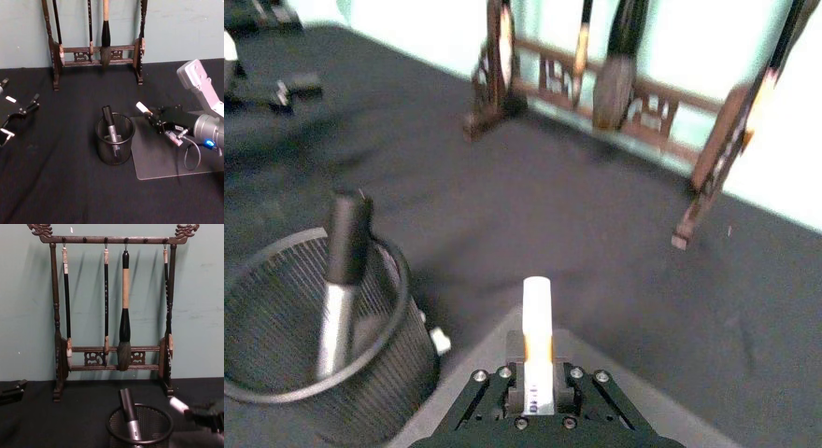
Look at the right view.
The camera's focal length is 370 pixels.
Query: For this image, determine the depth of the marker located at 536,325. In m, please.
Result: Estimated at 0.154 metres.
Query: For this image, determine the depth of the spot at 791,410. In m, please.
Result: Estimated at 0.222 metres.
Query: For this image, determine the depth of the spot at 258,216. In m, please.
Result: Estimated at 0.331 metres.
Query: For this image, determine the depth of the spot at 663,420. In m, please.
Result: Estimated at 0.218 metres.
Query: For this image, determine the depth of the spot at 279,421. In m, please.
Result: Estimated at 0.218 metres.
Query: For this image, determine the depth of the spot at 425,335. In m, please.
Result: Estimated at 0.213 metres.
